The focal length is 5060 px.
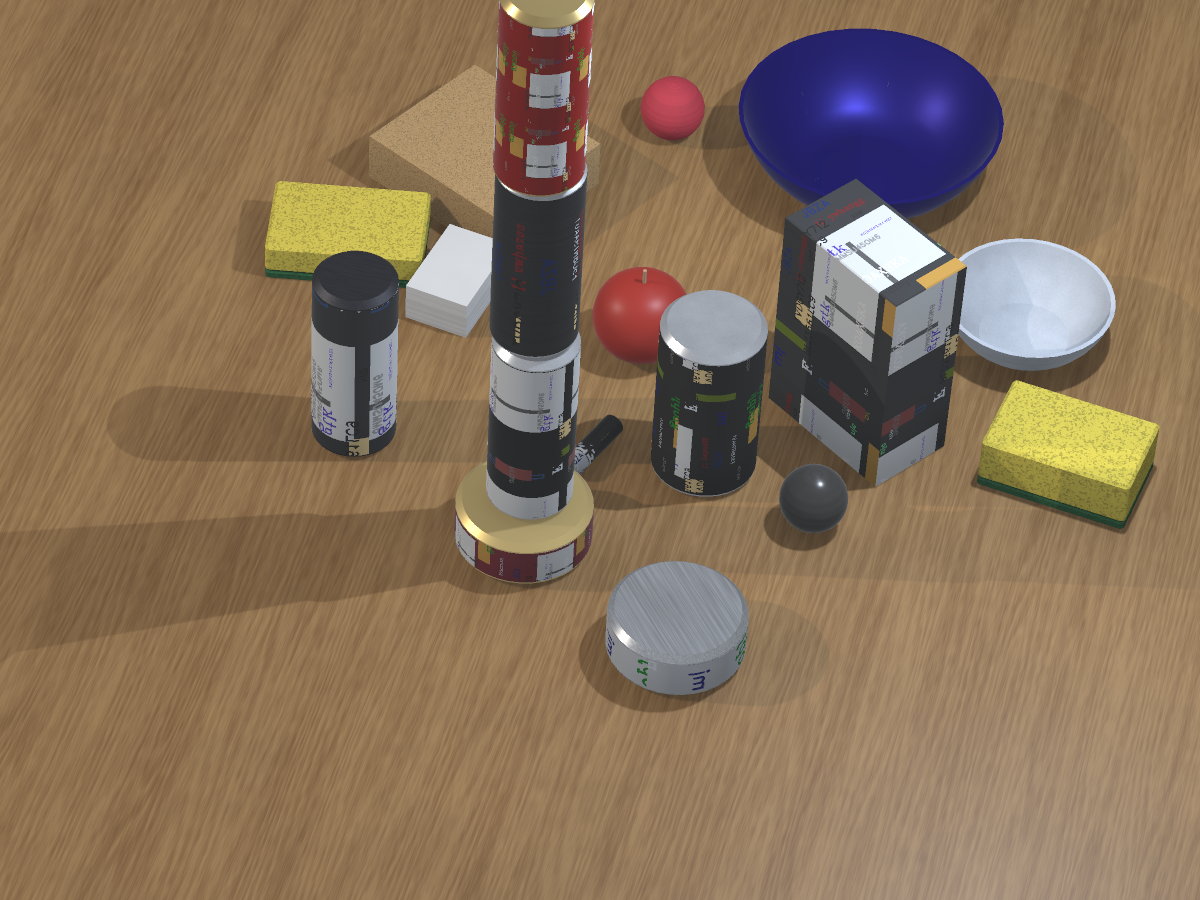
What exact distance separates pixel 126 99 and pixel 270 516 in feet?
1.32

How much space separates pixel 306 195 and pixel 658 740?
0.50m

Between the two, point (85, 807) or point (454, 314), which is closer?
point (85, 807)

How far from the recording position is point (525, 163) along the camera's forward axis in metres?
2.87

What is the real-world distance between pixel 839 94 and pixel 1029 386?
12.39 inches

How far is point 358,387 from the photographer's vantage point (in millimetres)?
3116

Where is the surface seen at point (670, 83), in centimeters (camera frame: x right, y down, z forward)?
(4.7, -24.3, 336.3)

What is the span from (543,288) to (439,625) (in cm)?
24.2

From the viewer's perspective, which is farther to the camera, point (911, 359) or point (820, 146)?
point (820, 146)

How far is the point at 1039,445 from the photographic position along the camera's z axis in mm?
3143

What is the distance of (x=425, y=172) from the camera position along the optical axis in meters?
3.30

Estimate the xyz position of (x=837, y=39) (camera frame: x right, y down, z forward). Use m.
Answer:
(0.159, -0.275, 3.390)

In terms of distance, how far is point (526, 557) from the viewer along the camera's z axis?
3.07 meters

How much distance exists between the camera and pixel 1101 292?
3.26m

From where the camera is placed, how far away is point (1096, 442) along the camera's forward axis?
123.90 inches

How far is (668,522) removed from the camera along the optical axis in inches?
123.44

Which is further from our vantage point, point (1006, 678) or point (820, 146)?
point (820, 146)
